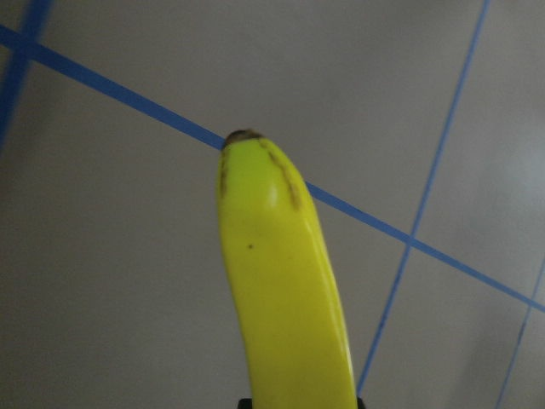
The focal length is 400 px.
**Range to pixel (27, 244), in millimeters?**
About 245mm.

**Which one is more in the foreground, pixel (9, 221) or pixel (257, 260)?**
Pixel (257, 260).

**Which object lies further away from the lens, pixel (243, 125) or pixel (306, 247)?**
Pixel (243, 125).

**I want to know how far pixel (160, 268) is from the camera. In millimeters, please.**
About 297mm.

